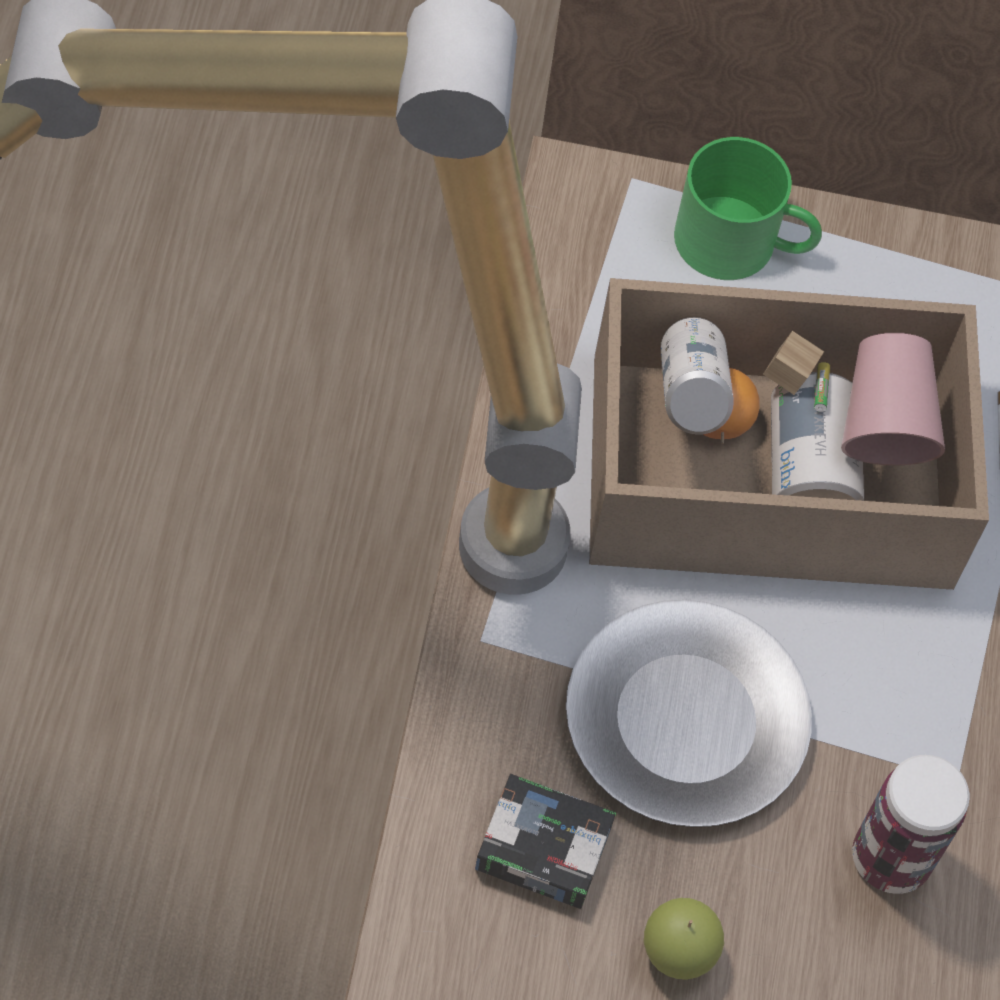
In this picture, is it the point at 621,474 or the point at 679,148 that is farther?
the point at 679,148

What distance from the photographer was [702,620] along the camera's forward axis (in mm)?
2040

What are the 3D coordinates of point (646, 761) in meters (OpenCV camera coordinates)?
(0.114, 0.204, 1.988)

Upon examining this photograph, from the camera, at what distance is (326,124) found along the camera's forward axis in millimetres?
3412

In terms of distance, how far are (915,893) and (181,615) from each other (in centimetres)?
130.5

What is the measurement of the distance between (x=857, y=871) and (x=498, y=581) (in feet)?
1.185

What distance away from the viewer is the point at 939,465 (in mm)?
2130

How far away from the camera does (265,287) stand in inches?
129.13

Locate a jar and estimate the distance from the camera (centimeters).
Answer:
[910, 824], 184.4 centimeters

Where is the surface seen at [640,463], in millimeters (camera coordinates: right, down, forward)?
(117, -30, 2119)

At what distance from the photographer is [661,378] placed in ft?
7.088

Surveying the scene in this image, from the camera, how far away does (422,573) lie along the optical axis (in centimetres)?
309.8

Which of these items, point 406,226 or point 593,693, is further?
point 406,226

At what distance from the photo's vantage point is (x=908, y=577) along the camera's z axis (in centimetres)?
207.1

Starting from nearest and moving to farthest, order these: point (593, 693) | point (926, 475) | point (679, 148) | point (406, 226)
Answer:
point (593, 693) < point (926, 475) < point (679, 148) < point (406, 226)

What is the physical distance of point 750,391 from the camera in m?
2.097

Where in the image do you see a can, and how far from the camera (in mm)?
(696, 376), 1965 mm

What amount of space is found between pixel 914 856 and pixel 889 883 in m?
0.061

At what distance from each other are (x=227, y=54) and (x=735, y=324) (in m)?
0.613
